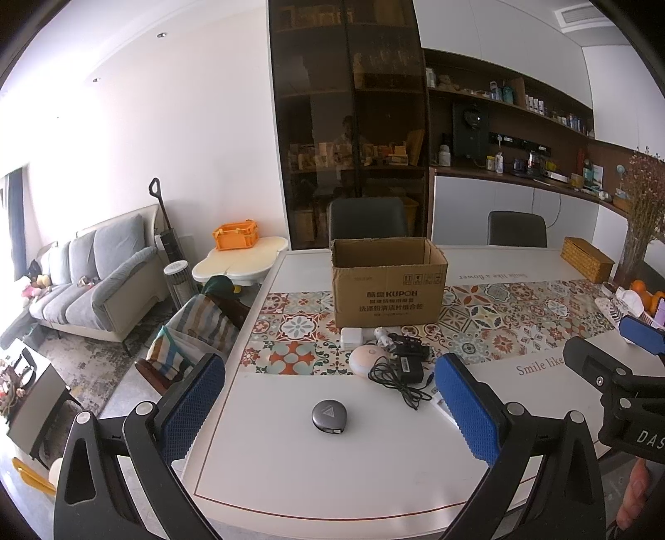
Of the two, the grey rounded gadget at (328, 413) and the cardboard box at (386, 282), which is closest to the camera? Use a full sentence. Looking at the grey rounded gadget at (328, 413) and the cardboard box at (386, 282), the camera sits closer to the grey rounded gadget.
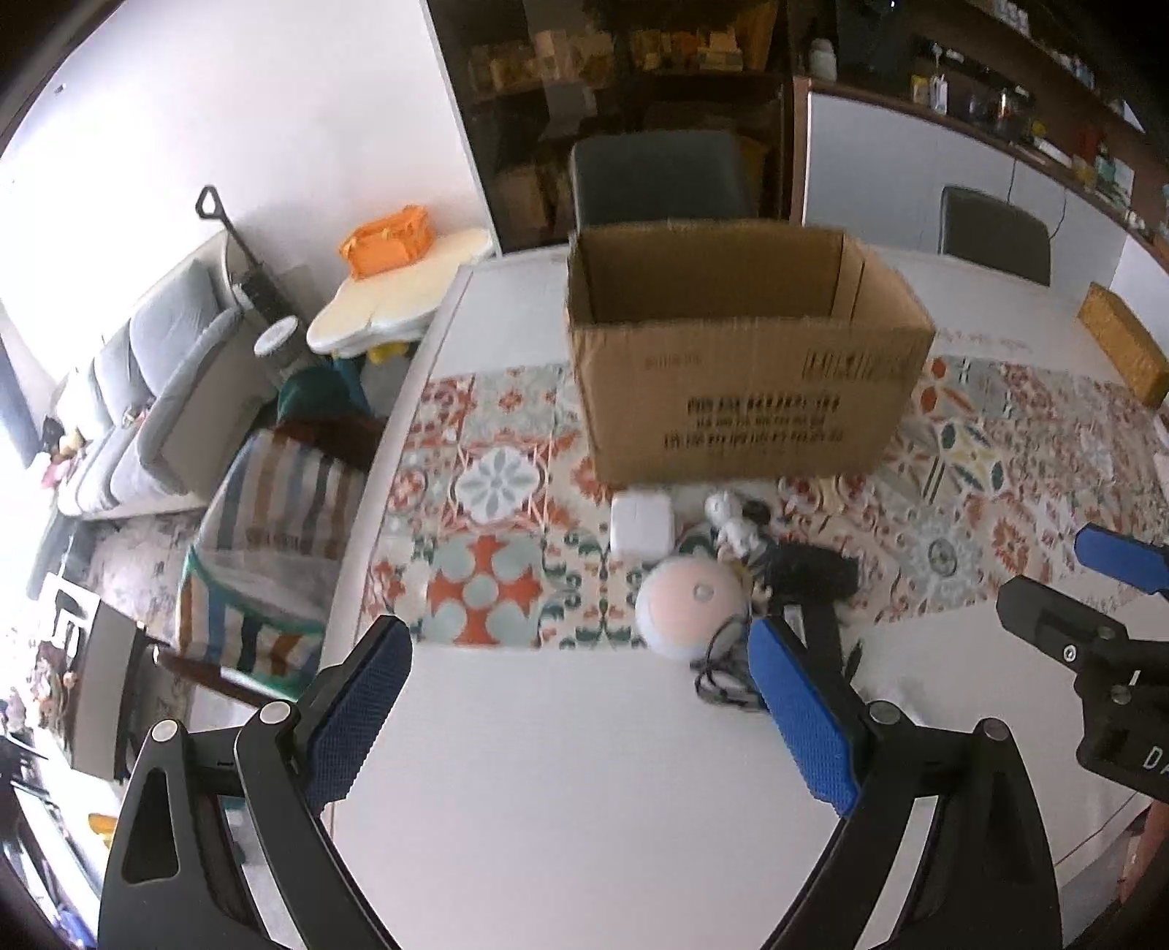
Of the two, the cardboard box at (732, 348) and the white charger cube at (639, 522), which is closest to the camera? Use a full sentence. Looking at the cardboard box at (732, 348) and the white charger cube at (639, 522), the camera sits closer to the cardboard box.
